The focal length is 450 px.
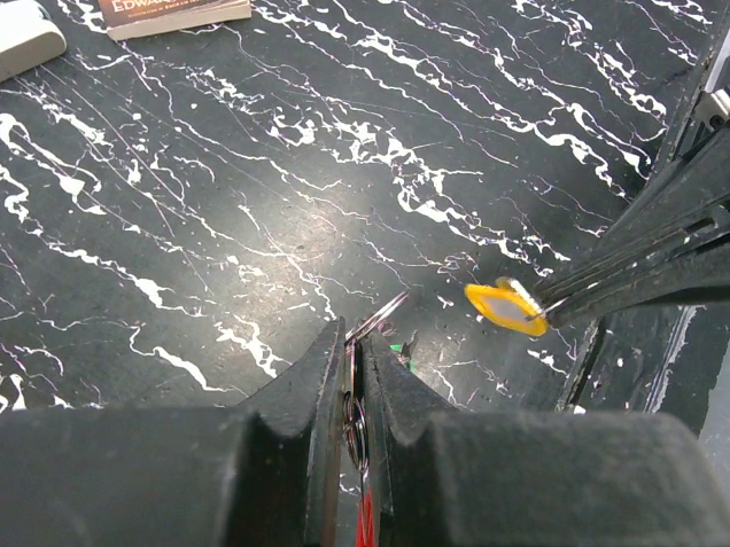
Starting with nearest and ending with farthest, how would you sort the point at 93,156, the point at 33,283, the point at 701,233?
the point at 701,233, the point at 33,283, the point at 93,156

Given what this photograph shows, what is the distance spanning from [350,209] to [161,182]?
16.2cm

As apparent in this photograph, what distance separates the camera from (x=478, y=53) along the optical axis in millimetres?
471

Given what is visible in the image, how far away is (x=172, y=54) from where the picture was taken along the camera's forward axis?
1.325 feet

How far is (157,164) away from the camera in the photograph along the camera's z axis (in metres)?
0.377

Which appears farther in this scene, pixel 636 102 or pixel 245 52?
pixel 636 102

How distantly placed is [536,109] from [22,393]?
0.519 m

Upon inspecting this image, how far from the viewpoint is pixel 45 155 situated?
360mm

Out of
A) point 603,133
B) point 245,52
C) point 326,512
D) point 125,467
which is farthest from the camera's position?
point 603,133

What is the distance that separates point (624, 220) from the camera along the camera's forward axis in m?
0.139

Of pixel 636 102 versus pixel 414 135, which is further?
pixel 636 102

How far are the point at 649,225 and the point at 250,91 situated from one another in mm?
369

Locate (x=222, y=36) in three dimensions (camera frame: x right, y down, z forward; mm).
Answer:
(-134, -223, 418)

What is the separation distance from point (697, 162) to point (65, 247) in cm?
39.5

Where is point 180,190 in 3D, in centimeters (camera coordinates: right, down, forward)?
(-15.5, -7.0, 37.5)

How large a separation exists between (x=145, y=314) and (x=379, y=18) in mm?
363

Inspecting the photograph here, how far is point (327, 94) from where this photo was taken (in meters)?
0.424

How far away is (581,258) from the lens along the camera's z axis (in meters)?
0.145

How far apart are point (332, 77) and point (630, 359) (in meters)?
0.388

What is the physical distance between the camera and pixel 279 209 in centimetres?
38.8

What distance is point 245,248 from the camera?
0.375 meters

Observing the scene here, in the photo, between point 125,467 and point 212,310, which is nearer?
point 125,467

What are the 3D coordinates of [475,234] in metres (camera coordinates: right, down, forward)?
(0.102, -0.036, 0.419)
